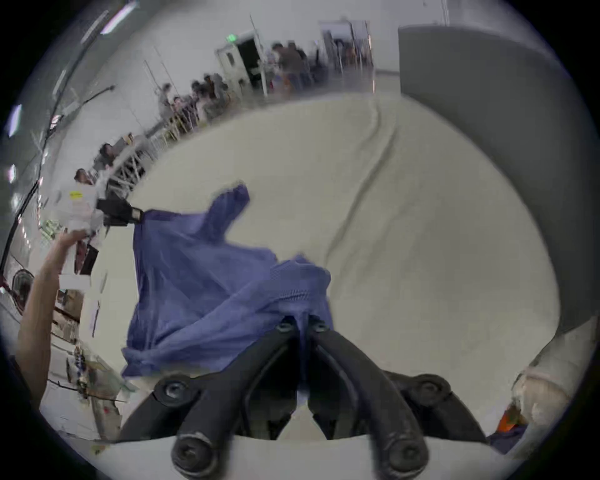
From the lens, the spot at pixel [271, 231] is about 377 millimetres away.
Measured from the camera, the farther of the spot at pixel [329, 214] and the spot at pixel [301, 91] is the spot at pixel [301, 91].
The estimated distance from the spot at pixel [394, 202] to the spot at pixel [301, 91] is 4506 millimetres.
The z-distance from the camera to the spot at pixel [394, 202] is 348 millimetres.
